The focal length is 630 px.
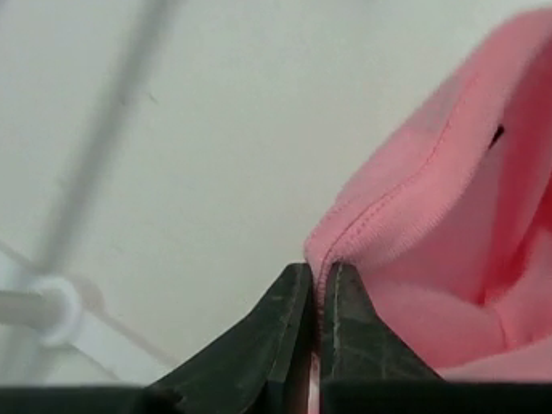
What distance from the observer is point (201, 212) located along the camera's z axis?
50.2 cm

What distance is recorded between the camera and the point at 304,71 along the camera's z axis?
0.492 metres

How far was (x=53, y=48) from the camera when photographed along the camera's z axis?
58.0 cm

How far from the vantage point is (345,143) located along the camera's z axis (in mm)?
470

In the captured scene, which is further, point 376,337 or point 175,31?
point 175,31

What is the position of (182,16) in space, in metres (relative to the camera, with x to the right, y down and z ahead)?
(-0.078, -0.161, 0.540)

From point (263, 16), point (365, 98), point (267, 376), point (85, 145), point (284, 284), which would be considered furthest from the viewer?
point (85, 145)

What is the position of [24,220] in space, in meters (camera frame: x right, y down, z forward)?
(-0.213, 0.012, 0.558)

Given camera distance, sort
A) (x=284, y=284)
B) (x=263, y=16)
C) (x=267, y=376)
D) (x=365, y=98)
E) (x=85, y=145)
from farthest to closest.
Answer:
(x=85, y=145) > (x=263, y=16) > (x=365, y=98) > (x=284, y=284) > (x=267, y=376)

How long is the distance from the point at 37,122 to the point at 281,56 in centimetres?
22.9

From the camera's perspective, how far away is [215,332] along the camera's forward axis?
0.481 metres

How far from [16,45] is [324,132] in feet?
1.019

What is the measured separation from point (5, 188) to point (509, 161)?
49.3 cm

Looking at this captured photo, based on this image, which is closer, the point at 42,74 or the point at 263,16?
the point at 263,16

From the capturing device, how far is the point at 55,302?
49.3 centimetres

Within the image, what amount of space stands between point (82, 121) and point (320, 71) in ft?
0.699

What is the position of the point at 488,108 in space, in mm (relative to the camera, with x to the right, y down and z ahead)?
(44, -20, 126)

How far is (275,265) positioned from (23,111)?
27.9cm

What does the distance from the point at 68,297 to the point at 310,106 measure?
0.780 ft

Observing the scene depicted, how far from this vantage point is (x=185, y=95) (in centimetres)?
52.5

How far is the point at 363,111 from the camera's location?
470 millimetres

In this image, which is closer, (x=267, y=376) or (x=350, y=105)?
(x=267, y=376)

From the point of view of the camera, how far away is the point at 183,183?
1.680ft
